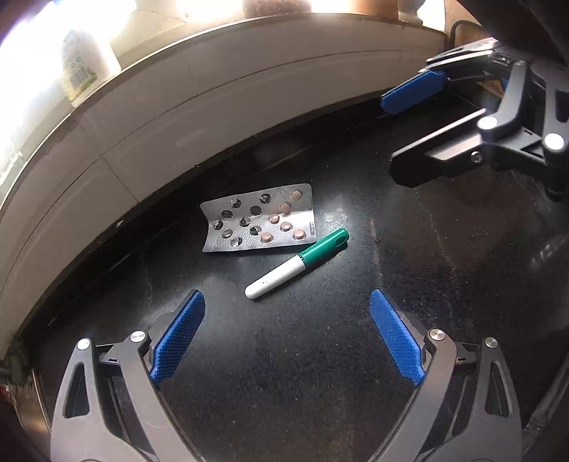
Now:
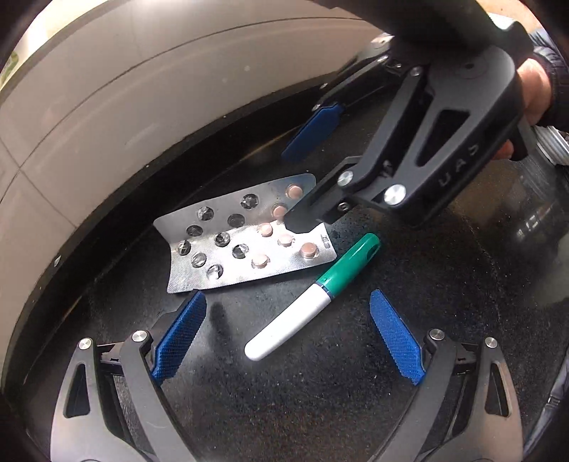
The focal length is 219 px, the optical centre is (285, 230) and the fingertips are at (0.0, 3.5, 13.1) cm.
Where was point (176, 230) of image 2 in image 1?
[215, 212]
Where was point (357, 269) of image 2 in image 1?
[328, 250]
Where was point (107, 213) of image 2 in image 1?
[165, 195]
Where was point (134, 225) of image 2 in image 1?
[185, 205]
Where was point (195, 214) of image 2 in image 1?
[229, 203]
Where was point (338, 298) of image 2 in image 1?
[312, 269]
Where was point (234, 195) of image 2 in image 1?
[257, 193]
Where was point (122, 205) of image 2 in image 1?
[178, 190]
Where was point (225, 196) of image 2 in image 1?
[250, 193]
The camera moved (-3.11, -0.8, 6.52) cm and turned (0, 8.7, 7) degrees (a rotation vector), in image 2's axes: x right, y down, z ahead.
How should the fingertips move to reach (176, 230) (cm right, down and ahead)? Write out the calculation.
In image 1: (215, 212)
Lens distortion: small
Corrected for the turn = (215, 212) rotated by (0, -8.7, -7) degrees = (174, 222)
Disparity in y = 222 - 230 = -8 px, too small to triangulate
Depth ≈ 13.6 cm
Right of the camera ≈ -7.4 cm
Down from the camera ≈ 0.0 cm
From the fingertips = (right, down, depth) - fingertips = (-7.4, 0.0, 13.6) - (0.0, 3.5, 13.1) = (-7.4, -3.5, 0.5) cm
Between the fingers? no
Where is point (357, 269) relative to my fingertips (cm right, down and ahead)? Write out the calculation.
In image 1: (328, 250)
Lens distortion: small
Corrected for the turn = (328, 250) rotated by (0, -8.7, -7) degrees = (296, 246)
Disparity in x = 296 - 357 = -61 px
Pixels from centre = 296 - 285 = 11 px
Depth = (focal length · move right - pixels from centre · move ahead) / disparity = (219 · (-3.11) - 11 · 6.52) / (-61) = (-681.09 - 71.72) / (-61) = -752.81 / (-61) = 12.3 cm
Right of the camera ≈ 4.3 cm
Down from the camera ≈ 2.3 cm
From the fingertips = (right, down, depth) - fingertips = (4.3, 2.3, 12.3) - (0.0, 3.5, 13.1) = (4.3, -1.2, -0.8) cm
Between the fingers? maybe
